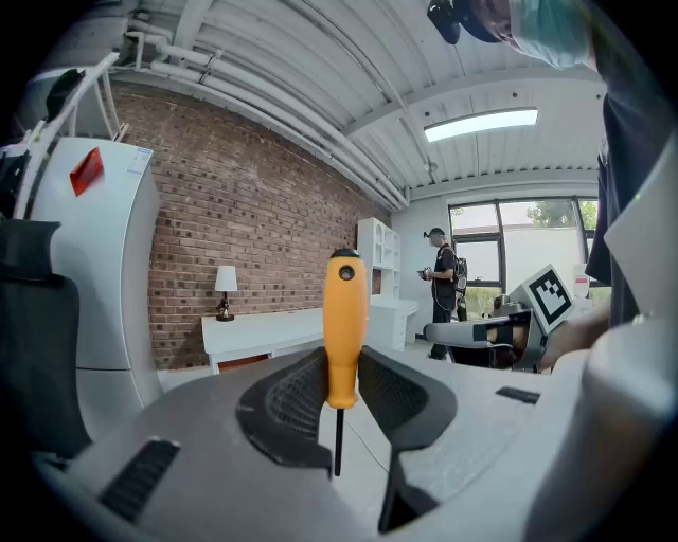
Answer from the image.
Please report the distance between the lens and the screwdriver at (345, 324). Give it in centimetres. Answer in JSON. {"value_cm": 9.1}
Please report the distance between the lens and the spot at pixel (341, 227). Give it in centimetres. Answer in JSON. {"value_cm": 214.0}
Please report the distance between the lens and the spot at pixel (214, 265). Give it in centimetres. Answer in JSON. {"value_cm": 103.6}
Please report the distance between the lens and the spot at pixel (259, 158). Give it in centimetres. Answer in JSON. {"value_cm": 125.9}
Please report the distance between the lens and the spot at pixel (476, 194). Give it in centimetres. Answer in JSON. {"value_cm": 224.1}
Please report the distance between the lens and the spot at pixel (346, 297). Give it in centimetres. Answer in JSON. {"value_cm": 9.4}
